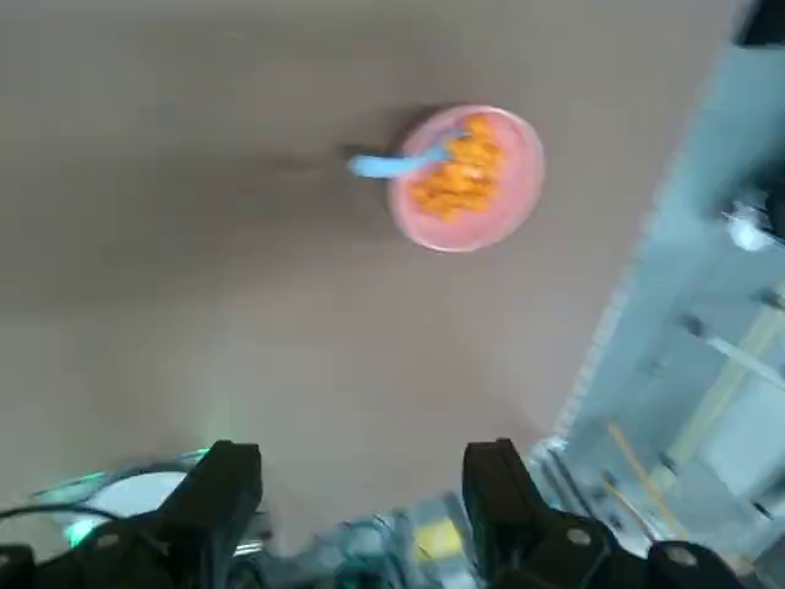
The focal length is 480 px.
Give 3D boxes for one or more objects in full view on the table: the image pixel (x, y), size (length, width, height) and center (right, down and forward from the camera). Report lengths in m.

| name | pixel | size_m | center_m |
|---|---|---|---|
| pink bowl | [521, 176] | [0.136, 0.129, 0.061] | [0.059, -0.109, 0.435] |

